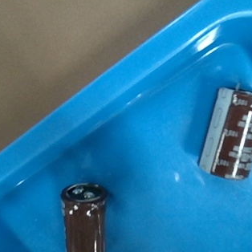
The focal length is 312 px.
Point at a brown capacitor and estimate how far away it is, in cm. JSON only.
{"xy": [86, 232], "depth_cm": 19.1}
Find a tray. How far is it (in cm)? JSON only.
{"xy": [95, 95], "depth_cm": 15.9}
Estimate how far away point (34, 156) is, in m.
0.175
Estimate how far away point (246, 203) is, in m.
0.203
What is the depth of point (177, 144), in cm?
19.3
